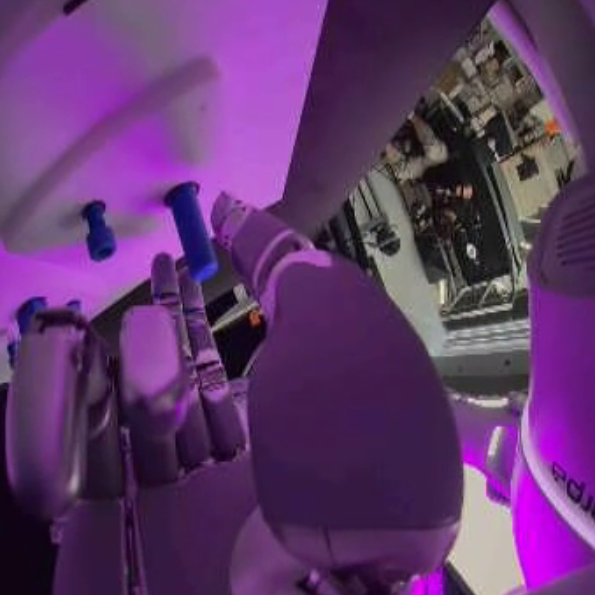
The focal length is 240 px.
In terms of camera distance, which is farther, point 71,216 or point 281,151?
point 281,151

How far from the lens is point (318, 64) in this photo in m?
0.10

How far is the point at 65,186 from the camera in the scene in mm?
61

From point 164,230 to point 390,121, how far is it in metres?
0.23

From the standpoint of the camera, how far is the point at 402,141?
6.499 ft

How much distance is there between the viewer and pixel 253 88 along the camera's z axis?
0.314 feet

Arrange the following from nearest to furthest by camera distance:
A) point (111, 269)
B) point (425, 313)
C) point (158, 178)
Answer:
1. point (158, 178)
2. point (111, 269)
3. point (425, 313)

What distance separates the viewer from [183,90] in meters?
0.07

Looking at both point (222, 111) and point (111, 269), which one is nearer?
point (222, 111)

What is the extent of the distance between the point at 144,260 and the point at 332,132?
17.6 centimetres

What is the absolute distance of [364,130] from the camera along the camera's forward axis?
20.3 cm

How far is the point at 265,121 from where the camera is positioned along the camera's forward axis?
0.404 feet

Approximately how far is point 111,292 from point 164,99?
0.557ft

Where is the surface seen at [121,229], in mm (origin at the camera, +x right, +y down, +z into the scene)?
(-101, -35, 111)

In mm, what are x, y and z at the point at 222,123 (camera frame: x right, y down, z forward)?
(-35, -70, 103)

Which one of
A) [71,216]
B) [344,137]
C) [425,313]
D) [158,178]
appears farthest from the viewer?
[425,313]

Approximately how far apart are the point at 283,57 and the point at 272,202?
0.15 meters

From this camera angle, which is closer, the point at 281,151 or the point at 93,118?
the point at 93,118

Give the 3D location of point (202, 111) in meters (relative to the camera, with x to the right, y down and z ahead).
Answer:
(-0.039, -0.067, 0.088)

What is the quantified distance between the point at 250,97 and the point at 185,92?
3.5 centimetres

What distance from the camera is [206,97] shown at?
8.3 cm

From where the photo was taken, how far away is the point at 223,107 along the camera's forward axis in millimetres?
95

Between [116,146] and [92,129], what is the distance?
1.4 centimetres
